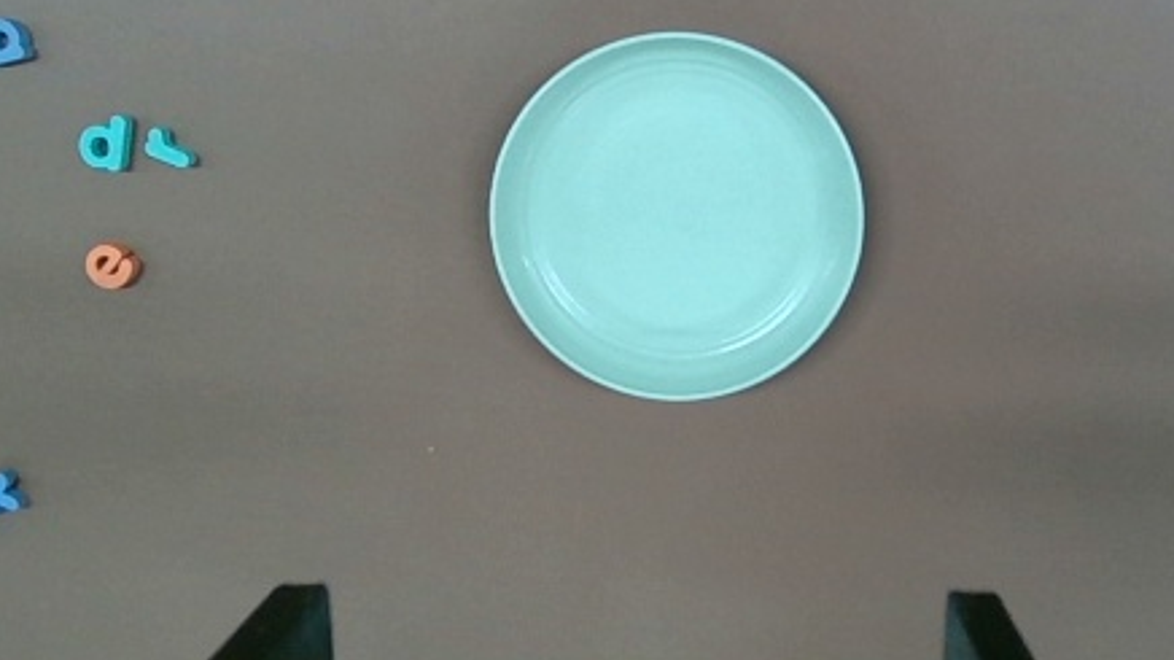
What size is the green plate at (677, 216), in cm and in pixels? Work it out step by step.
Real size ≈ 19.8 cm
Edge pixels: (491, 216), (862, 216)
Apparent size = 862 - 491 = 371 px
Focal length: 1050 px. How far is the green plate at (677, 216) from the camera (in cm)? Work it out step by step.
Depth = focal length × real size / apparent size = 1050 × 19.8 / 371 = 56.0 cm
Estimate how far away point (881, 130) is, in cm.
56.6
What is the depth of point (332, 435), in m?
0.61
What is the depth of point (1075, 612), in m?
0.61
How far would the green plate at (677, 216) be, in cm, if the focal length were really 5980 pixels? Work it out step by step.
Depth = focal length × real size / apparent size = 5980 × 19.8 / 371 = 319.1 cm
